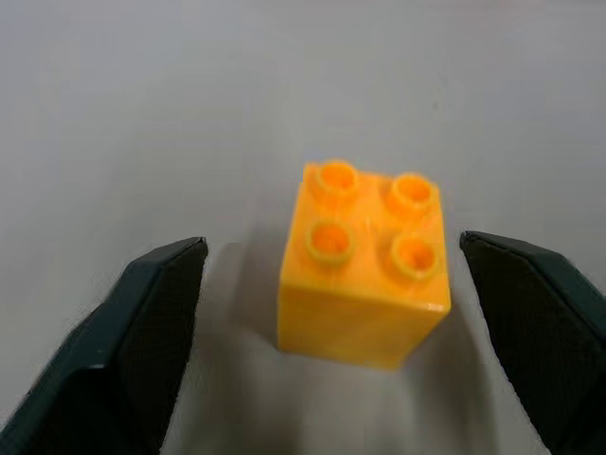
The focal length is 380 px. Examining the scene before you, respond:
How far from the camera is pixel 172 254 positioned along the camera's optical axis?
79 millimetres

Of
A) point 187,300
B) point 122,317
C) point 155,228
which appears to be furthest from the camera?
point 155,228

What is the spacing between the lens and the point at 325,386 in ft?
0.306

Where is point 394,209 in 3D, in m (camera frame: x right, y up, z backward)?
(0.020, 0.004, -0.083)

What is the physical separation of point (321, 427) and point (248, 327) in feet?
0.100

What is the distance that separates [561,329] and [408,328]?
0.091 ft

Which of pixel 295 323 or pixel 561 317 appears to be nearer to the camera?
pixel 561 317

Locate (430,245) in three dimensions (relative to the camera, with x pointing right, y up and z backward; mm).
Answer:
(26, -3, -76)

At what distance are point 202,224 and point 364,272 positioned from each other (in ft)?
0.204

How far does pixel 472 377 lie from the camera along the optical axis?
0.097 meters

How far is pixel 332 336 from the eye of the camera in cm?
8.8

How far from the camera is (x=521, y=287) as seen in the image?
7.5cm

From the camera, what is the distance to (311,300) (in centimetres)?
7.8

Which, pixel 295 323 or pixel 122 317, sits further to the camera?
pixel 295 323

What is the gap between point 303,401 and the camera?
0.300ft

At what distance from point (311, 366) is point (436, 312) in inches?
1.53

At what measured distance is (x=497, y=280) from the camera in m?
0.085

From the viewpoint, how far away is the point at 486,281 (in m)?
0.090

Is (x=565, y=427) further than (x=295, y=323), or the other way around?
(x=295, y=323)

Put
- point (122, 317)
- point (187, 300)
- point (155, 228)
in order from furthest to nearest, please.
point (155, 228)
point (187, 300)
point (122, 317)

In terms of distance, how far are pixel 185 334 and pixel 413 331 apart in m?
0.050

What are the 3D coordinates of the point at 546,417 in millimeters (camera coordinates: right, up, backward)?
(44, -34, -66)
